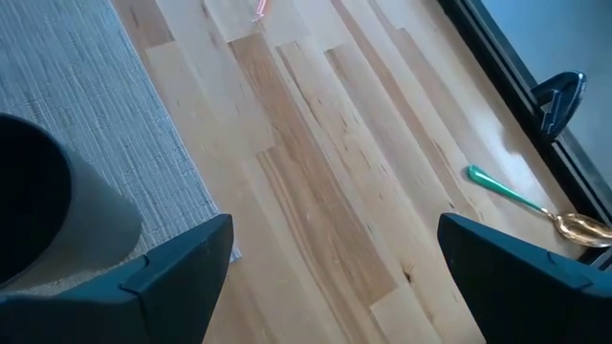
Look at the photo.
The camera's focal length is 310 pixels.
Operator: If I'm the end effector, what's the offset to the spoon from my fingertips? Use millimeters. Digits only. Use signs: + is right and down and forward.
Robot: 290, 122, 201
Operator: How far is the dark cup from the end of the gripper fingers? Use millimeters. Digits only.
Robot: 112
